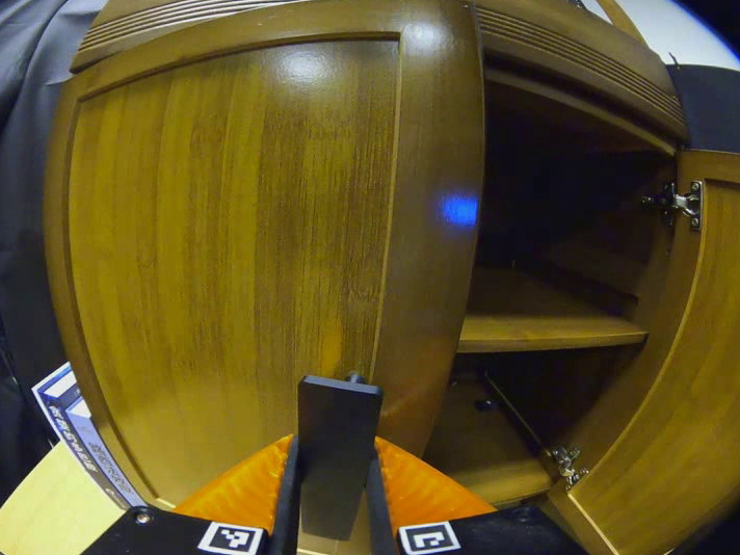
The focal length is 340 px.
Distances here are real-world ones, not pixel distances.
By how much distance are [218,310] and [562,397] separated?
0.43 meters

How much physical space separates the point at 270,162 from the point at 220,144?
0.03 metres

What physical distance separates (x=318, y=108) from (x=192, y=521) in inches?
6.41

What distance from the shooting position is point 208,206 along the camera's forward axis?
0.440 ft

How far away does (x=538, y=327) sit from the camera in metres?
0.23

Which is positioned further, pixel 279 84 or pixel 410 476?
pixel 279 84

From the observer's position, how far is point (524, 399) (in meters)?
0.46

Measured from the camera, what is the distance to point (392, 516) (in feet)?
0.24

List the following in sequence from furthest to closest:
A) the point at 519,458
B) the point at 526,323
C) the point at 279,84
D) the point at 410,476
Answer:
the point at 519,458 > the point at 526,323 > the point at 279,84 > the point at 410,476

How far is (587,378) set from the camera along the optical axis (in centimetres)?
32.9

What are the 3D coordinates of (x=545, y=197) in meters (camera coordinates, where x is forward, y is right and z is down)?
(0.437, 0.265, -0.135)

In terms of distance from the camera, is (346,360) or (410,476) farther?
(346,360)

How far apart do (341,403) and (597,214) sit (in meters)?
0.40

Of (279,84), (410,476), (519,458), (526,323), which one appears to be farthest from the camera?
(519,458)

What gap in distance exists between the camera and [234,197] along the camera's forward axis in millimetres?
131

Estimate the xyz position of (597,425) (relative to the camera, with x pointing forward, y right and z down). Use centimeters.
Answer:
(28.7, 27.4, 19.1)

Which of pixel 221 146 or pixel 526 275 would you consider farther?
pixel 526 275

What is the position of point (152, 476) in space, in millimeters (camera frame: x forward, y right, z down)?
(215, -206, 222)

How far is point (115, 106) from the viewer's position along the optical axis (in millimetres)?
124

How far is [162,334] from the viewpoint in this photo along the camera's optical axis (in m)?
0.16

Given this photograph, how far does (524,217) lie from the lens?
484 millimetres

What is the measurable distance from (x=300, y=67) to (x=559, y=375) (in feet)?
1.56

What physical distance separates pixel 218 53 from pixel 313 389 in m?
0.17
